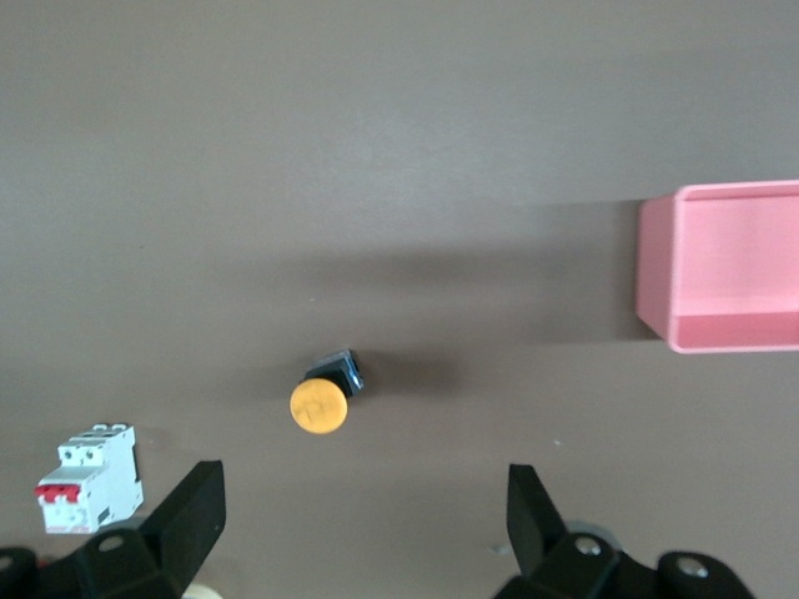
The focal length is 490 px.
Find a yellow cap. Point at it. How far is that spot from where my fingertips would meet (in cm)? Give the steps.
Where the fingertips would meet: at (370, 477), depth ≈ 16.4 cm
Yellow cap: at (317, 398), depth ≈ 32.5 cm
Forward = object depth − fingertip depth = 32.5 − 16.4 = 16.1 cm
Right of the fingertips ≈ -4.6 cm
Down from the fingertips ≈ 0.6 cm
Straight-line distance = √(forward² + right² + down²) = √(16.1² + (-4.6)² + 0.6²) = 16.8 cm
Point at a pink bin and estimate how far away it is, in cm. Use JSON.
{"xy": [717, 243], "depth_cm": 37.2}
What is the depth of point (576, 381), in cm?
39.8
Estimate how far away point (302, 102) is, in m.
0.368
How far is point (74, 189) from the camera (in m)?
0.387
